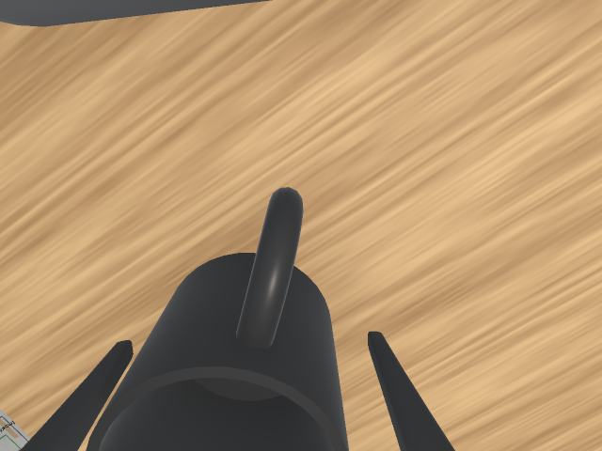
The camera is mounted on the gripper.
depth diff pixel x=370, y=158 - pixel x=29, y=8 (millimeters): 44
depth diff pixel x=130, y=327 - the mug seen at x=236, y=353 (millimeters): 78
depth diff pixel x=0, y=292 - pixel x=111, y=372 (millimeters): 71
lens-to-pixel x=133, y=31 distance (millimeters): 164
